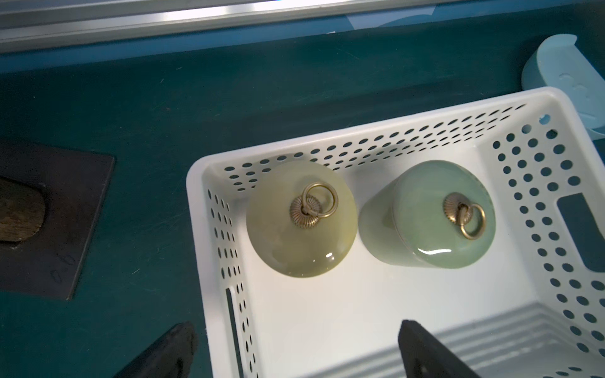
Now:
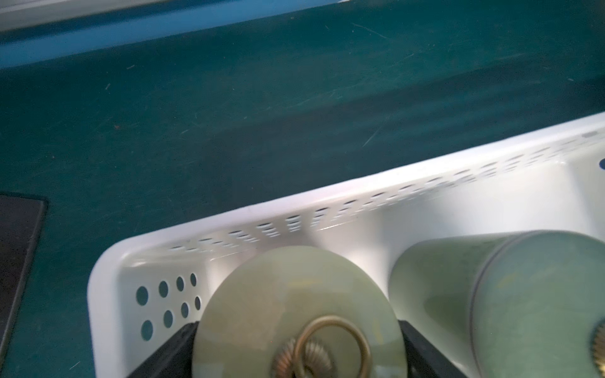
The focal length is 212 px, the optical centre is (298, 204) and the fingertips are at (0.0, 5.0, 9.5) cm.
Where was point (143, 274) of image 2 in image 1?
[210, 182]
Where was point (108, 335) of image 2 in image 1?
[200, 206]
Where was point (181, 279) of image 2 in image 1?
[222, 201]
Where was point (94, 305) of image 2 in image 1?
[191, 188]
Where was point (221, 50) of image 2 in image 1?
[244, 60]
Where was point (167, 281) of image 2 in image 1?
[217, 197]
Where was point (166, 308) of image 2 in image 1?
[218, 210]
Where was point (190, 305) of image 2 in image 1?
[227, 219]
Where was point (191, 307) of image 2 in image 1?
[227, 221]
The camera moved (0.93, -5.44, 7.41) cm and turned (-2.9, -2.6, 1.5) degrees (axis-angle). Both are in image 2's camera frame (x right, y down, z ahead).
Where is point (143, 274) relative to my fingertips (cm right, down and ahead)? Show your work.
Same point in image 1: (210, 182)
Lens distortion: small
Without the rotation = (210, 182) rotated by (2.9, 2.6, -1.5) degrees = (220, 174)
Disparity in y = 174 - 274 = -100 px
Pixels from centre = 174 - 204 = -30 px
Depth = (focal length * move down - pixels from centre * move ahead) / disparity = (212 * (-5.44) - (-30) * 7.41) / (-100) = (-1153.28 - (-222.3)) / (-100) = -930.98 / (-100) = 9.3 cm
Right of the camera ≈ -6.8 cm
Down from the camera ≈ 2.8 cm
From the fingertips = (right, down, depth) - fingertips = (-6.8, 2.8, 9.3) - (0.0, 5.0, 9.5) = (-6.8, -2.2, -0.2) cm
Would the fingertips close on that exact spot? no
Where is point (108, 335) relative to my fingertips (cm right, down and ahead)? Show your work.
Same point in image 1: (200, 206)
Lens distortion: small
Without the rotation = (200, 206) rotated by (2.9, 2.6, -1.5) degrees = (211, 198)
Disparity in y = 198 - 335 = -137 px
Pixels from centre = 198 - 204 = -6 px
Depth = (focal length * move down - pixels from centre * move ahead) / disparity = (212 * (-5.44) - (-6) * 7.41) / (-137) = (-1153.28 - (-44.46)) / (-137) = -1108.82 / (-137) = 8.1 cm
Right of the camera ≈ -7.3 cm
Down from the camera ≈ 4.7 cm
From the fingertips = (right, down, depth) - fingertips = (-7.3, 4.7, 8.1) - (0.0, 5.0, 9.5) = (-7.3, -0.3, -1.4) cm
Would the fingertips close on that exact spot? no
